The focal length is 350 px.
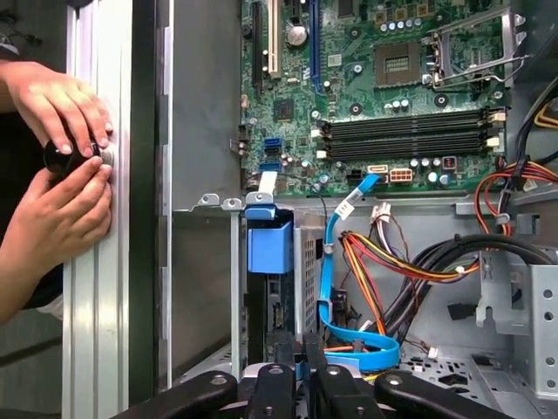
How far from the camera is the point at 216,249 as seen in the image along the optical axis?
0.319 m

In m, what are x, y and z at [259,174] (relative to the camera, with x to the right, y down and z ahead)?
(-0.020, -0.040, 0.348)

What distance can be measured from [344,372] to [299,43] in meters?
0.320

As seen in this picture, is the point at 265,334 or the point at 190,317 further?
the point at 190,317

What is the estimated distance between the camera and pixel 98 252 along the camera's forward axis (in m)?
0.444

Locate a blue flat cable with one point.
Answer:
[330,261]

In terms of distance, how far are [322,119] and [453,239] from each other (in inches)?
6.42

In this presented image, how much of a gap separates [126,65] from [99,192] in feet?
0.550

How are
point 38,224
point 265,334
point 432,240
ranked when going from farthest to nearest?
point 38,224, point 432,240, point 265,334

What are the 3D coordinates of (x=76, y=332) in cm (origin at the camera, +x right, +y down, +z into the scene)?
(-26.7, 15.5, 45.0)

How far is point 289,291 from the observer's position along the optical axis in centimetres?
20.9

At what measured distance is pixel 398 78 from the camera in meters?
0.314

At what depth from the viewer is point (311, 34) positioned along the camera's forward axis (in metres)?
0.334

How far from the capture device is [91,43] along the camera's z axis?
46.0 cm

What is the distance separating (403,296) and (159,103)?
22.1 cm

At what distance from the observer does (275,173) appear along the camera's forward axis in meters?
0.293

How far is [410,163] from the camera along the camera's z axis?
11.84 inches

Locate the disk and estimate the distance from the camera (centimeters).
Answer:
[277,295], 20.5 centimeters

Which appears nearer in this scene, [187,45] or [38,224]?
[187,45]
